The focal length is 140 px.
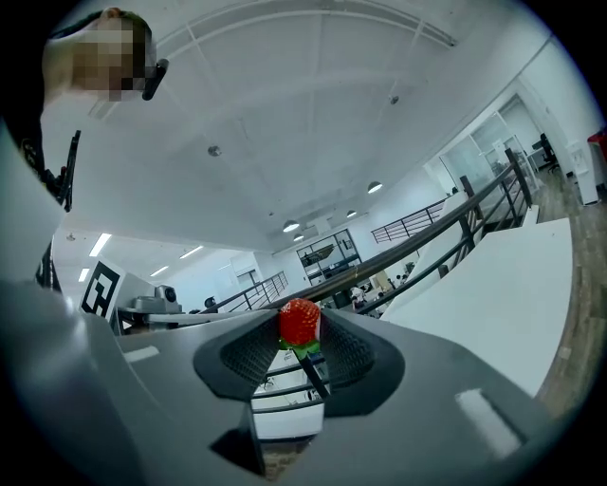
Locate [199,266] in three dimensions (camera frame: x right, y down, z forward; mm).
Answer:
(-6389, 1550, 7604)

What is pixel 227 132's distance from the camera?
2.69 meters

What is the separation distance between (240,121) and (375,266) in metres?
3.94

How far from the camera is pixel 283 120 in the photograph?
3.05 metres

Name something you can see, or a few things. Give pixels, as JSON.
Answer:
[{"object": "strawberry", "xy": [299, 322]}]

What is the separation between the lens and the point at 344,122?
3.80 meters

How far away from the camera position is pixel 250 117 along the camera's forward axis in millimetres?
2624

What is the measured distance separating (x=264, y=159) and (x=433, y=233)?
4.60m

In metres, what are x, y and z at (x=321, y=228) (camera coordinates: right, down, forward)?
(1.232, -0.900, 9.930)

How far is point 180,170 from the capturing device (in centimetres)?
283.3

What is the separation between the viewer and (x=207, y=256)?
25.477ft

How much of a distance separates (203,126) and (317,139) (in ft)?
10.99

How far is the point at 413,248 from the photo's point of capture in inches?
37.13

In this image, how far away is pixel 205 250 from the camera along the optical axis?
7743mm
